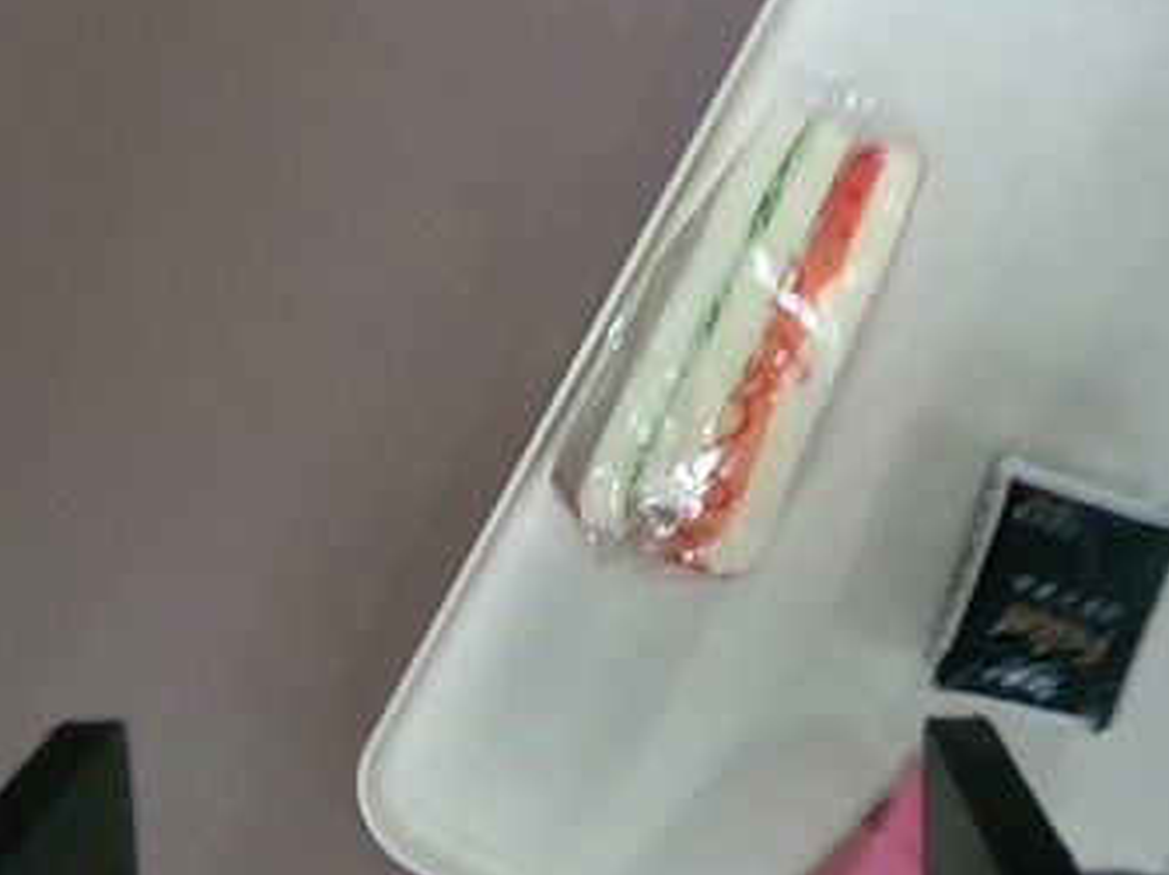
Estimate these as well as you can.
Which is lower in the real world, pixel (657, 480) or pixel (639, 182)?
Pixel (639, 182) is lower.
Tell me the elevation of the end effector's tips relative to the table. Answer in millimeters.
The tips are 271 millimetres up.
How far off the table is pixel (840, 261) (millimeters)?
Its height is 47 millimetres.
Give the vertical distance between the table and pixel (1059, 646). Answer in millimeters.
Its height is 30 millimetres.
